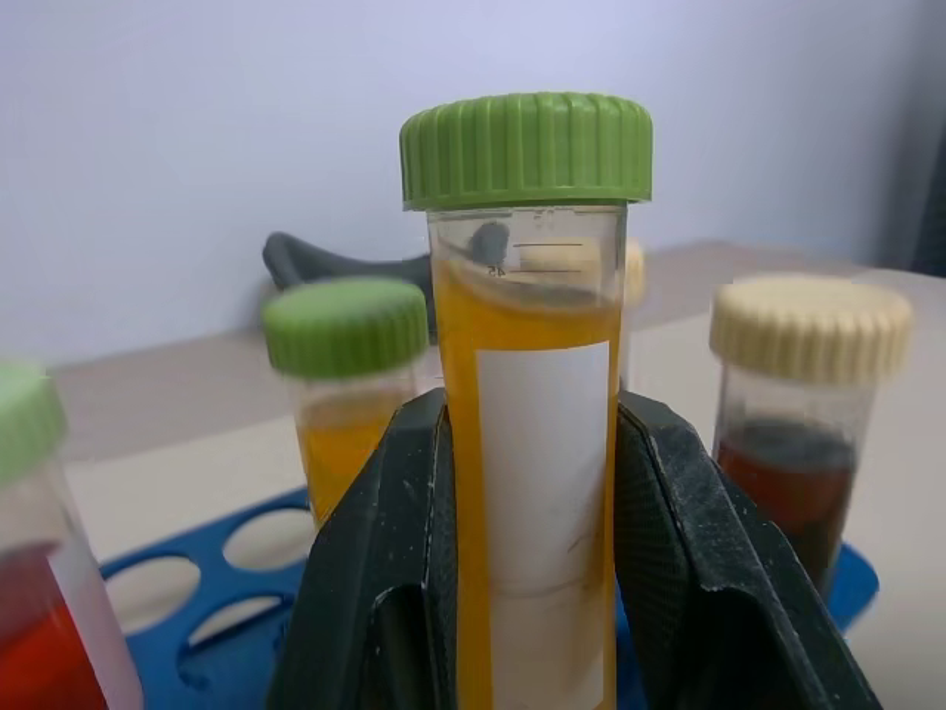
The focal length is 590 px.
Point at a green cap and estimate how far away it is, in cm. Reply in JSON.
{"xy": [518, 148], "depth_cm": 6.8}
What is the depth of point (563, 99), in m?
0.068
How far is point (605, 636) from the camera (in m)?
0.092
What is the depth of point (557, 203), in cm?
7.1
